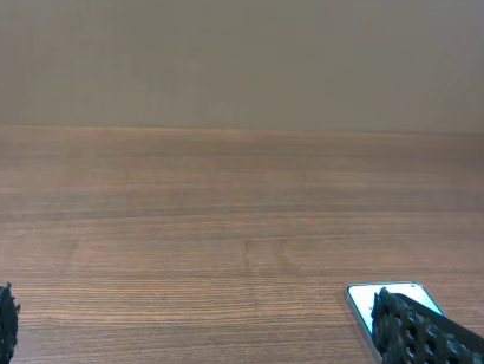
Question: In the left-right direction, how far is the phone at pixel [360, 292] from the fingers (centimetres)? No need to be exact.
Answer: right: 14

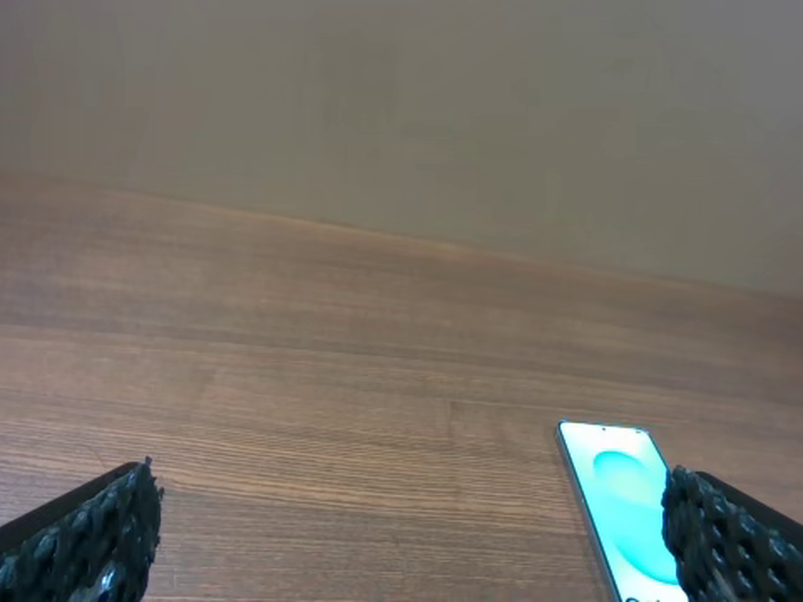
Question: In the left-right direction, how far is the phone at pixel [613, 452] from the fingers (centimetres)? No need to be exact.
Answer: right: 13

